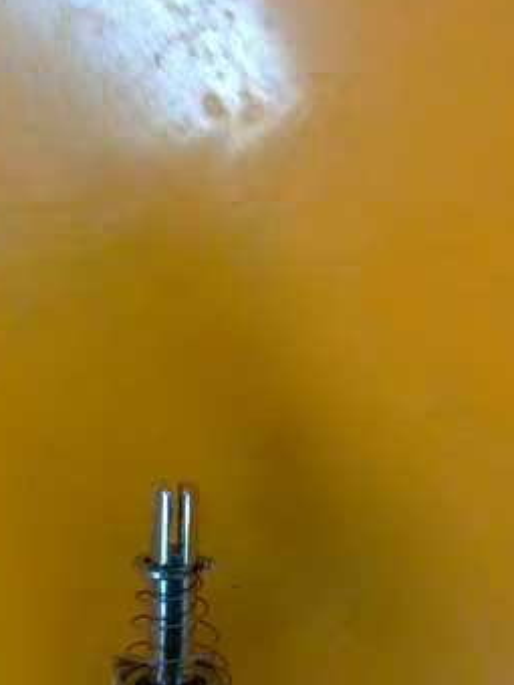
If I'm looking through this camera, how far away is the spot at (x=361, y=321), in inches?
around 4.2 in
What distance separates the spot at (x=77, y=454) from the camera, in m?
around 0.103 m
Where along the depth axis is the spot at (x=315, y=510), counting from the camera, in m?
around 0.108 m
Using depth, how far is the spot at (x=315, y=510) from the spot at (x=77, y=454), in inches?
around 1.3 in
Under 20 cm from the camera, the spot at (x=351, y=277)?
yes
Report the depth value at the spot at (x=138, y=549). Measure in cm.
around 10.5 cm
